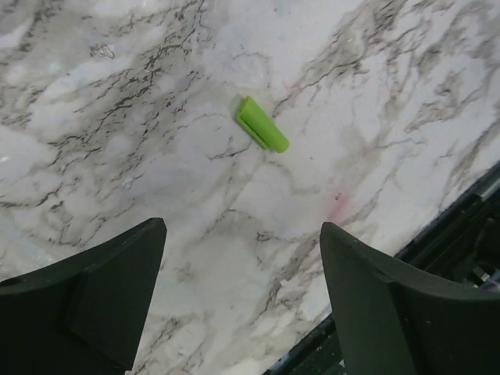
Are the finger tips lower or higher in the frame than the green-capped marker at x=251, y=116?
lower
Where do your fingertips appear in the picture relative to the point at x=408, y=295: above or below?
above
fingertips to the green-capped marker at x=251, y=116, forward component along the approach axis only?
71 mm
